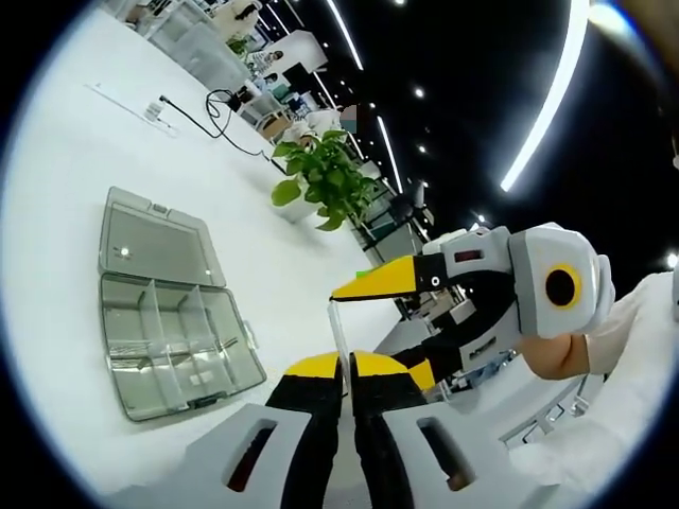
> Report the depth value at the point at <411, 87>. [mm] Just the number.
3060
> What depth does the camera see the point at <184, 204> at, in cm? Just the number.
29.4
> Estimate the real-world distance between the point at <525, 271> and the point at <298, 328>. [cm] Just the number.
38.6
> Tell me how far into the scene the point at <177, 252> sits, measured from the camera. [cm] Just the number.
21.6
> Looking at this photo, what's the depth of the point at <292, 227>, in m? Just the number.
0.712
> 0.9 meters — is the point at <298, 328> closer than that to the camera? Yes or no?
Yes
